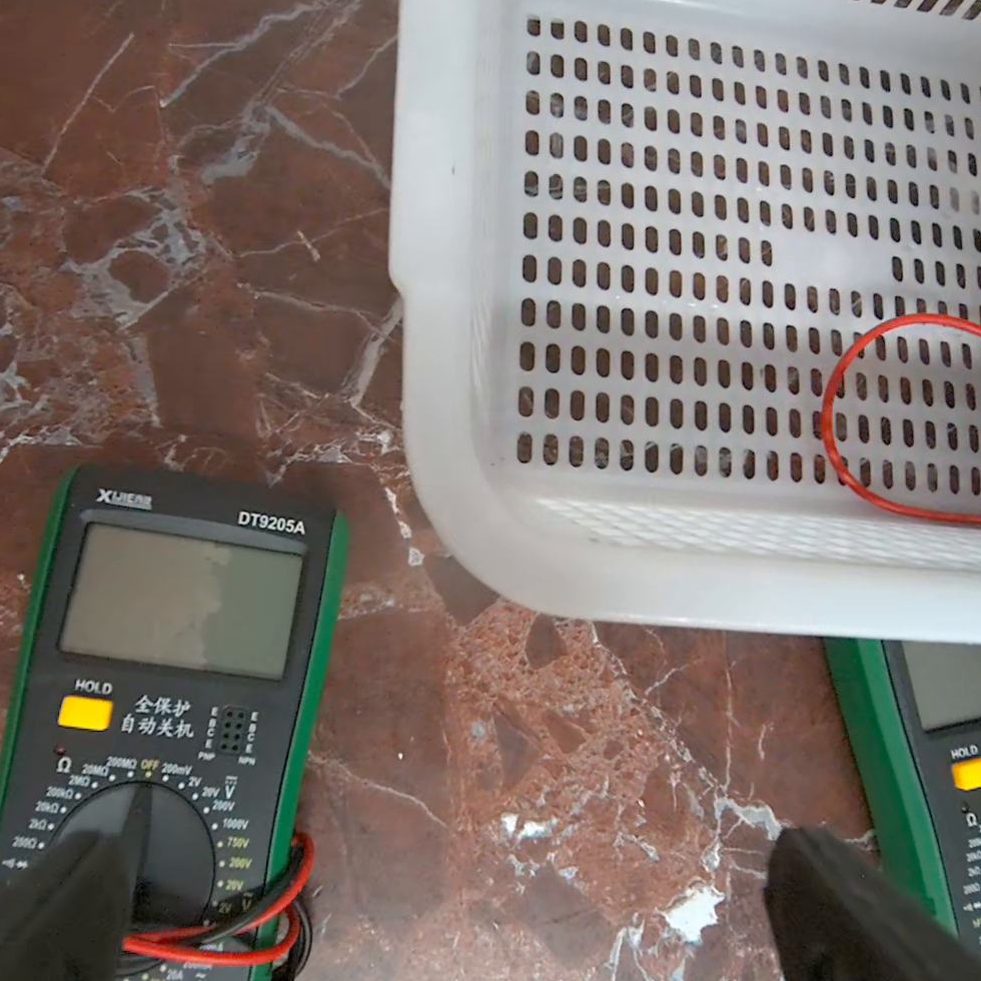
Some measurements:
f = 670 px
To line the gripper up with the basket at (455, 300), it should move 0.2 cm to the right and 5.7 cm up.
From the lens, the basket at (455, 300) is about 13.8 cm away.
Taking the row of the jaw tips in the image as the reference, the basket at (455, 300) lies above it.
